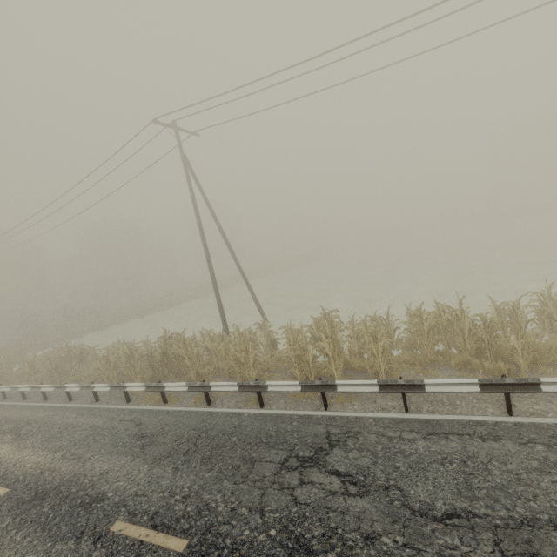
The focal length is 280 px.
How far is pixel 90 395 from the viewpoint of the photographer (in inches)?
501

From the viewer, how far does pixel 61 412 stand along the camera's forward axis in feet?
36.7

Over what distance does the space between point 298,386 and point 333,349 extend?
5.90ft

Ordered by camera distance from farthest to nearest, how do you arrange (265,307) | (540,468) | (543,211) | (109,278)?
(109,278) → (543,211) → (265,307) → (540,468)

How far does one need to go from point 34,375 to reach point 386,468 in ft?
63.0

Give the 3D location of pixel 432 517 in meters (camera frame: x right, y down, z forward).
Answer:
(2.23, 3.47, 4.04)

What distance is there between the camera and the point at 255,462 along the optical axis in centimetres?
594

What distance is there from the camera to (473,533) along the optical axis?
3.73m

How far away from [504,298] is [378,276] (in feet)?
45.6

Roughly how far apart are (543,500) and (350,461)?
9.17 feet

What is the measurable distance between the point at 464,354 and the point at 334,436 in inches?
183

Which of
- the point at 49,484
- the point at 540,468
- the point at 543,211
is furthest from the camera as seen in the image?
the point at 543,211

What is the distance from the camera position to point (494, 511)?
393cm

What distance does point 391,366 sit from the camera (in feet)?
29.0

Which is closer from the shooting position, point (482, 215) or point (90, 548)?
point (90, 548)

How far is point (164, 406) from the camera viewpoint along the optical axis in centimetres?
993

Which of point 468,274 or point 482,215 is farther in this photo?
point 482,215

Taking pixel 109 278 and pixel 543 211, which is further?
pixel 109 278

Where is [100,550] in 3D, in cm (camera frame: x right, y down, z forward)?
(-304, 465, 476)

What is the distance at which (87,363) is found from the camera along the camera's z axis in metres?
17.5
